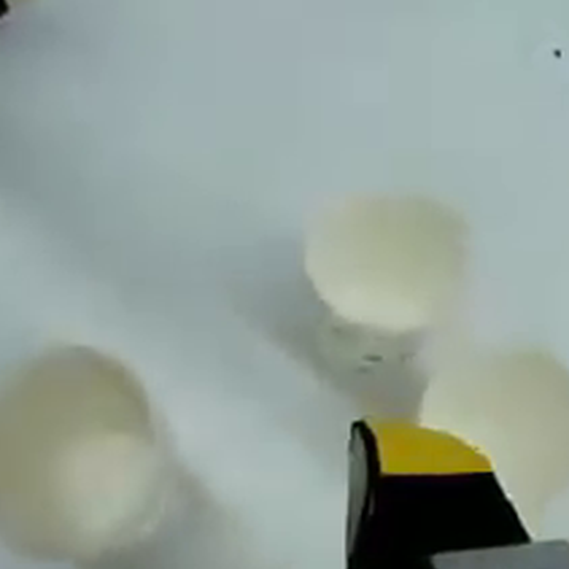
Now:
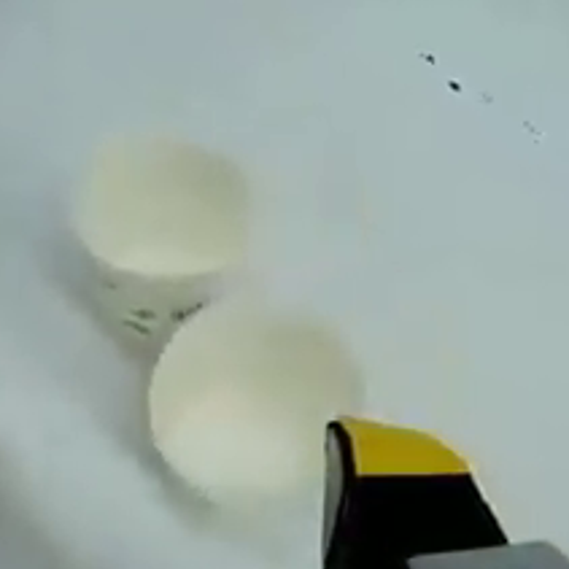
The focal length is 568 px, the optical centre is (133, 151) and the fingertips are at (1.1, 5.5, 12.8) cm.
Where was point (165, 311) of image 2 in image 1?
[392, 353]
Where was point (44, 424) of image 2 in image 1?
[285, 481]
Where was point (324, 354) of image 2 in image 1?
[550, 378]
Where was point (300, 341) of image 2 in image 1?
[523, 368]
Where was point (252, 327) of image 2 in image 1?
[482, 362]
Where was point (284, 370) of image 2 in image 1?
[521, 399]
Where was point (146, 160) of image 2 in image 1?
[358, 217]
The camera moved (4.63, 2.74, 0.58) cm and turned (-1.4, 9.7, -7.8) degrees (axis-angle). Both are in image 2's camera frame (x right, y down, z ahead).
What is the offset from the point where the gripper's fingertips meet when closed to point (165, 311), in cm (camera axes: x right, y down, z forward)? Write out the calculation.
Match in image 1: (392, 353)
Lens distortion: too large to triangulate
Estimated depth: about 22.3 cm
Right of the camera: about 1.3 cm
Down from the camera: about 6.5 cm
Offset = (right, down, depth) - fingertips = (1.3, 6.5, 22.3) - (1.1, 5.5, 12.8) = (0.2, 1.0, 9.5) cm
Would closing now pinch that exact spot? no
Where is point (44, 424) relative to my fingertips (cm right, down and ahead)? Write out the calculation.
Match in image 1: (285, 481)
Lens distortion: too large to triangulate
Estimated depth: about 22.9 cm
Right of the camera: about -3.9 cm
Down from the camera: about 12.1 cm
Offset = (right, down, depth) - fingertips = (-3.9, 12.1, 22.9) - (1.1, 5.5, 12.8) = (-5.0, 6.6, 10.1) cm
Would closing now pinch that exact spot? no
